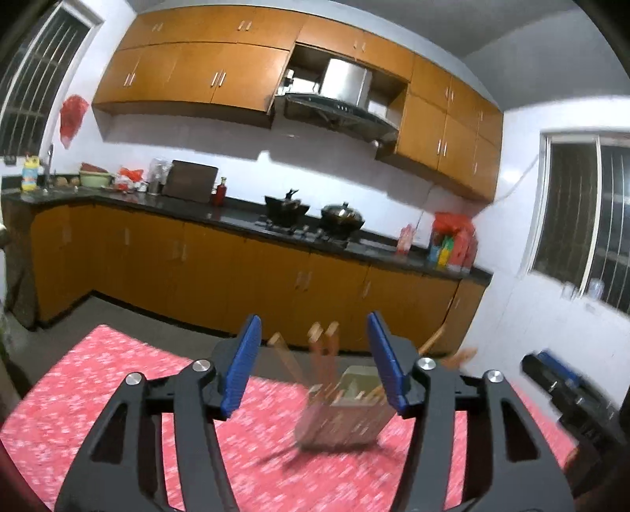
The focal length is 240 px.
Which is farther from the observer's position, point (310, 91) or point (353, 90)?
point (310, 91)

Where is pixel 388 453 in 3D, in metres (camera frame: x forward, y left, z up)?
(0.305, -0.129, -0.344)

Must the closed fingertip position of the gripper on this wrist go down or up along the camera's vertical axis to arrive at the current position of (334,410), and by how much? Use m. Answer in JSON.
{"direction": "down", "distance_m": 0.160}

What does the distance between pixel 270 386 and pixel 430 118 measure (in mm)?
1951

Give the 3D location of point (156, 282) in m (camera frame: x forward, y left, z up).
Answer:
(1.297, 0.995, -0.168)

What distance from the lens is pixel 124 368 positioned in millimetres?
308

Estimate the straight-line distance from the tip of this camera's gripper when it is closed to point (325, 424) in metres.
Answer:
0.240

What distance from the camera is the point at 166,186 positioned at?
160.6 centimetres

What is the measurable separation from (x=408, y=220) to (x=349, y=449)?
79.05 inches

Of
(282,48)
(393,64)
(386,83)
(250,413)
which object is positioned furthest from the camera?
(386,83)

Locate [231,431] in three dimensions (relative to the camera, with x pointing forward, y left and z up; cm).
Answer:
(29.2, 13.0, -27.4)

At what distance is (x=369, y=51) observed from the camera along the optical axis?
1301 mm

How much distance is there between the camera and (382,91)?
5.482 ft

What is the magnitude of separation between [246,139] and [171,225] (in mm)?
922

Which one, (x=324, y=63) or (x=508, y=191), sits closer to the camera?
(x=324, y=63)

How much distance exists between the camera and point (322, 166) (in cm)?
183.5

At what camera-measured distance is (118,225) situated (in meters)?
1.166

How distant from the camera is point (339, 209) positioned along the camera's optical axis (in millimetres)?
1617

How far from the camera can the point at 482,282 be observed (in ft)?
5.480

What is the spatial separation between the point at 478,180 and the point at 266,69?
187.3 centimetres

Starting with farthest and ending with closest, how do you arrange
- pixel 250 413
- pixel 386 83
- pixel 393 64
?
pixel 386 83
pixel 393 64
pixel 250 413

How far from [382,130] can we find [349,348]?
60.71 inches

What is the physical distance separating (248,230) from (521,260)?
1984 millimetres

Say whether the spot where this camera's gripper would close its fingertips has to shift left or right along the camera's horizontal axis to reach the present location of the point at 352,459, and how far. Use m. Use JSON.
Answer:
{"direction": "right", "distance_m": 0.062}

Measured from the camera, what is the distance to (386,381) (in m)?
0.089

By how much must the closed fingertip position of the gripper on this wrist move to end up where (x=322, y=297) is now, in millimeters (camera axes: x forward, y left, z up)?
(1344, -49, -216)

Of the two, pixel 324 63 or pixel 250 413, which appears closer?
pixel 250 413
